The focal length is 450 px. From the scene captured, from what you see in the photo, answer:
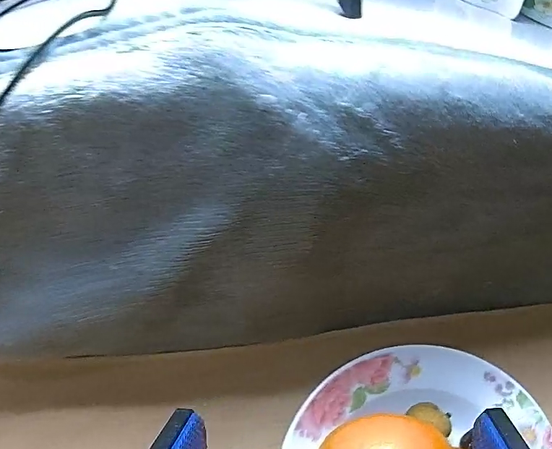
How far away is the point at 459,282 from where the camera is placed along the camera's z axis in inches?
10.53

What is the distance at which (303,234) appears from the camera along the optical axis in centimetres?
20.2

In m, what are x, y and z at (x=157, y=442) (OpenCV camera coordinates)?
(-0.030, 0.050, 0.094)

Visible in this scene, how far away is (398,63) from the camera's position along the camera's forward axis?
178 millimetres

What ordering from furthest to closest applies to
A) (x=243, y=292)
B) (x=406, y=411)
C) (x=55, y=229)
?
(x=406, y=411), (x=243, y=292), (x=55, y=229)

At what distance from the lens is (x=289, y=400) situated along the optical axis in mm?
262

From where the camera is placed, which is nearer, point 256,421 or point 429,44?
point 429,44

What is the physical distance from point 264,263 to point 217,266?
22 millimetres

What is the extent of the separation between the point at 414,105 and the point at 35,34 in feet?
0.695

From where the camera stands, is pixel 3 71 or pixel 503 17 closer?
pixel 3 71

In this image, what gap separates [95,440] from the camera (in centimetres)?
23.7

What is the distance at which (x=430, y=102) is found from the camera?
0.581ft

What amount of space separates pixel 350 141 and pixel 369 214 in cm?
4.2

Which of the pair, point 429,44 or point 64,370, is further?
point 64,370

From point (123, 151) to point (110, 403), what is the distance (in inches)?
6.59

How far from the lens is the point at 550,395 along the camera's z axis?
264 millimetres

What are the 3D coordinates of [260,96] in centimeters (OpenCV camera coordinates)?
(-0.7, -4.9, 16.7)

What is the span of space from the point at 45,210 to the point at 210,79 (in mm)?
93

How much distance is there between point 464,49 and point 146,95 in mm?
151

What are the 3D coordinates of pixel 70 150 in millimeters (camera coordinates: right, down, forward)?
(-86, -33, 170)

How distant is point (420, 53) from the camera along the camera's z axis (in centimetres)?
18.5

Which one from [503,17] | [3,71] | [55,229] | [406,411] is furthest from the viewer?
[503,17]

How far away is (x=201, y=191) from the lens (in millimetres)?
185
